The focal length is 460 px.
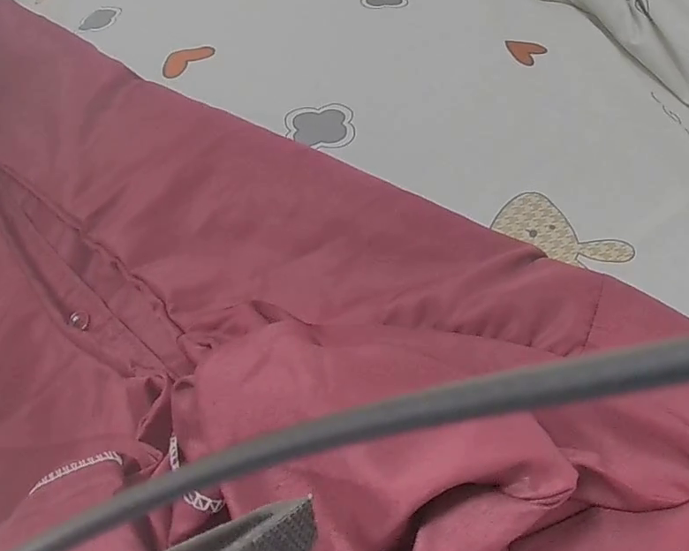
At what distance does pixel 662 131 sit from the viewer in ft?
0.905

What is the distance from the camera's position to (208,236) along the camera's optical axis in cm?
24.6

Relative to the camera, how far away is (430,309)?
0.675 feet

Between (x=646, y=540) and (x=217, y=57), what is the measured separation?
0.399 m

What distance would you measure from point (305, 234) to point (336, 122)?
9.6 centimetres

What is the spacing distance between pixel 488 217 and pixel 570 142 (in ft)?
0.312

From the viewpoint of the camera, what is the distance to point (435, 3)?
15.35 inches

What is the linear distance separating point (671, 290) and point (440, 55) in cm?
24.9

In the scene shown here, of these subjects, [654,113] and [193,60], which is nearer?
[654,113]

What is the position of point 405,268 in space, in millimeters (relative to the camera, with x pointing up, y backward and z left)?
(3, -220, -28)

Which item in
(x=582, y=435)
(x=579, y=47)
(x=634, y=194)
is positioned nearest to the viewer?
(x=582, y=435)

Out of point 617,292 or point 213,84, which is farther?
point 213,84

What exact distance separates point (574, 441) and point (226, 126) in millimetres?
264

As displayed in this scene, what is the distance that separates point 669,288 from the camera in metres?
0.207

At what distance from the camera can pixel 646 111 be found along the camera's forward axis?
289 mm

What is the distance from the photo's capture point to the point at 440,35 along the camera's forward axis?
35.4 cm

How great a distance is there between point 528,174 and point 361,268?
0.123 m

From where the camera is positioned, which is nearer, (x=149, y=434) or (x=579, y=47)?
(x=149, y=434)

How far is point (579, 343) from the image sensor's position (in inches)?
6.76

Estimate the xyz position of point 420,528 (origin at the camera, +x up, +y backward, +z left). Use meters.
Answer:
(-0.070, -0.118, -0.017)

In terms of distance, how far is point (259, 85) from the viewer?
32.3 cm

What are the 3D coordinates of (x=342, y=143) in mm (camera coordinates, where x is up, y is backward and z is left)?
(80, -283, 4)

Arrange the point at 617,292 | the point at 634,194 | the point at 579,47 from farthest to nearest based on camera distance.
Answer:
the point at 579,47
the point at 634,194
the point at 617,292
